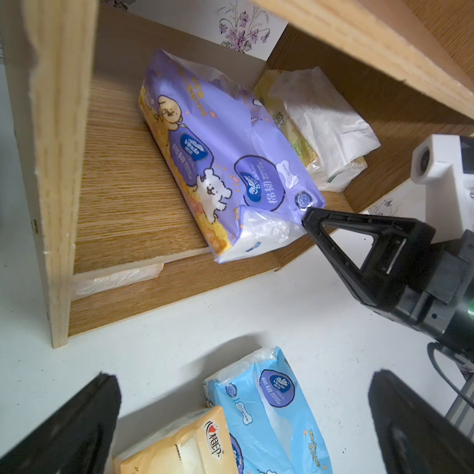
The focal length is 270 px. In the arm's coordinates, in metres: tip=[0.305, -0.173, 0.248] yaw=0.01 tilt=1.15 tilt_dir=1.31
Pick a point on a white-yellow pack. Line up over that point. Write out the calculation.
White-yellow pack: pixel (319, 123)
Spot straight below the gripper: (124, 415)
Gap right in the picture ≈ 0.081 m
Gap up in the picture ≈ 0.209 m
Picture right, in the arm's axes = (cos(yaw), sin(yaw)) = (cos(0.01), sin(0.01)) = (1.000, 0.010)
Picture up, in the arm's axes = (-sin(yaw), cos(yaw)) = (-0.010, 1.000)
Move = gap right × picture right + gap up × picture up = 0.081 × (1.000, 0.010) + 0.209 × (-0.010, 1.000) = (0.079, 0.210) m
Target = tip + move = (0.305, -0.173) + (0.079, 0.210) = (0.384, 0.037) m
Length of the move = √(0.079² + 0.210²) = 0.224 m
Lined up to begin with (within 0.02 m)? 0.224 ≥ 0.02, so no
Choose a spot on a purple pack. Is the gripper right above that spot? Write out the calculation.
Purple pack: pixel (220, 157)
Spot straight below the gripper: (124, 415)
Gap right in the picture ≈ -0.008 m (measured parallel to the ground, though from here the point appears right of the landing spot)
Gap up in the picture ≈ 0.133 m
Picture right, in the arm's axes = (cos(yaw), sin(yaw)) = (cos(0.01), sin(0.01)) = (1.000, 0.010)
Picture up, in the arm's axes = (-sin(yaw), cos(yaw)) = (-0.010, 1.000)
Move = gap right × picture right + gap up × picture up = -0.008 × (1.000, 0.010) + 0.133 × (-0.010, 1.000) = (-0.009, 0.133) m
Target = tip + move = (0.305, -0.173) + (-0.009, 0.133) = (0.296, -0.040) m
Length of the move = √((-0.009)² + 0.133²) = 0.133 m
Lined up (within 0.02 m)? 0.133 ≥ 0.02, so no
